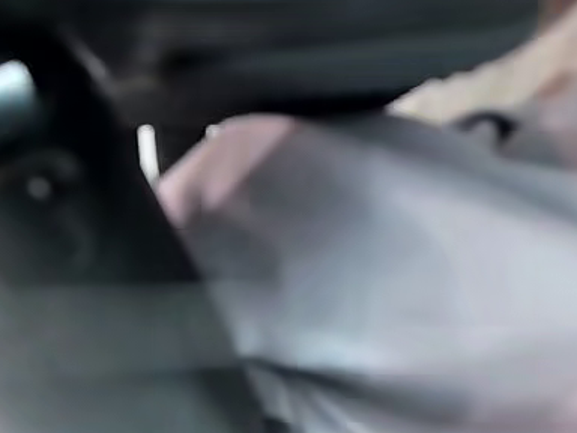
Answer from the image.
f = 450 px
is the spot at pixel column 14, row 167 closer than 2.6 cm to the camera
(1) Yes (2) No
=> 2
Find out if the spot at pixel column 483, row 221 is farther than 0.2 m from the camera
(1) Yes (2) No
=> 2
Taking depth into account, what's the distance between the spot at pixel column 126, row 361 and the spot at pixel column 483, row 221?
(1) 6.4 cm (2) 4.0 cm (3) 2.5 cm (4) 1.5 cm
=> 1
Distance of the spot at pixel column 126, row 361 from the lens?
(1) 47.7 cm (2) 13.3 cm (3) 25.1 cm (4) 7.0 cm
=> 4
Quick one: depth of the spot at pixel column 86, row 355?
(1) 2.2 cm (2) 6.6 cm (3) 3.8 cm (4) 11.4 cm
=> 2
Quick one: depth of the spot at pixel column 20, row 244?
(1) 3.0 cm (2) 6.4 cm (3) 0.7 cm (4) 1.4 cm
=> 2
